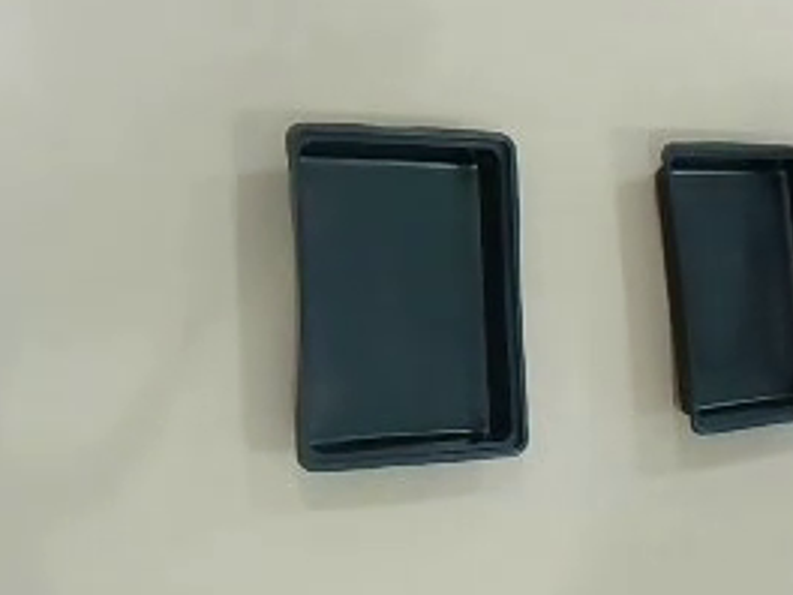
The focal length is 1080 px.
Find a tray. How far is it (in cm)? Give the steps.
Location: (746, 211)
Endpoints: (739, 145), (765, 426)
Size in pixels = sqrt((765 - 739)^2 + (426 - 145)^2) = 282 px
Real size ≈ 19.2 cm
Distance = focal length * real size / size in pixels = 1080 * 19.2 / 282 = 73.5 cm
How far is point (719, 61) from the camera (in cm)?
72.4
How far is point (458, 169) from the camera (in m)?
0.637
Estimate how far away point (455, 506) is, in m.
0.648
